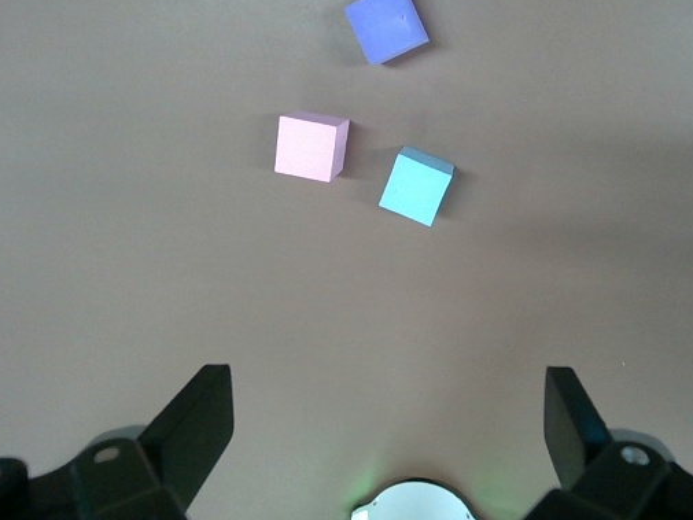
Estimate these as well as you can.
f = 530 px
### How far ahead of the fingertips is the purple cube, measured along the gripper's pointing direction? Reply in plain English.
That'd be 37.0 centimeters.

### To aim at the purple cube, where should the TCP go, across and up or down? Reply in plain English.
Go 2.3 centimeters left and 19.9 centimeters up.

